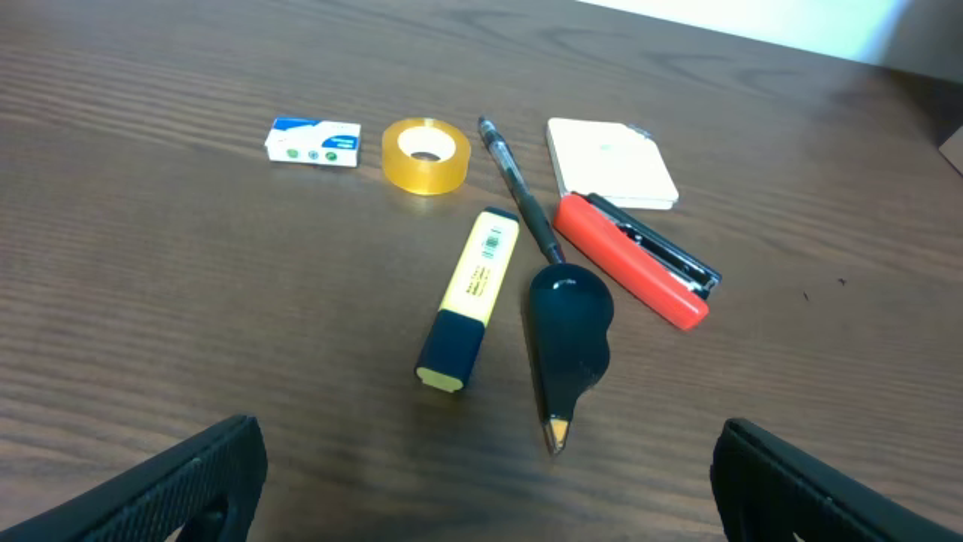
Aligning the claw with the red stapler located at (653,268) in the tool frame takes 94 mm to the right and 45 mm down.
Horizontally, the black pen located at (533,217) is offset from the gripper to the right.
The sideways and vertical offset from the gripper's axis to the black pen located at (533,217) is 29 mm to the right and 29 mm down.
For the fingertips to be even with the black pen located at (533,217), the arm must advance 210 mm.
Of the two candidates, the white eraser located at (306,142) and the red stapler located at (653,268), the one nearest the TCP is the red stapler.
